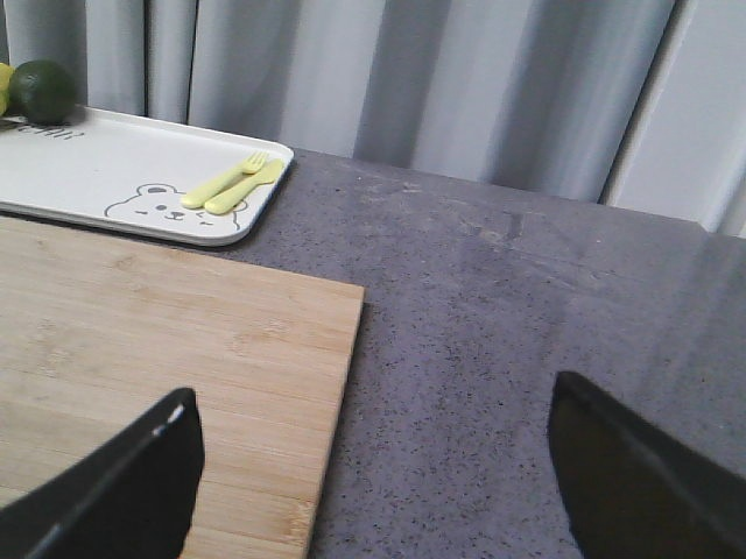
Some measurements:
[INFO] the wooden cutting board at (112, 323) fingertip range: 291 millimeters
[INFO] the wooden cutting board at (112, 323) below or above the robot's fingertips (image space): above
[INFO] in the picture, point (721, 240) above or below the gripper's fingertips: above
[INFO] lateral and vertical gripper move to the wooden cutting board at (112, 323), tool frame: left: 164 millimeters; down: 88 millimeters
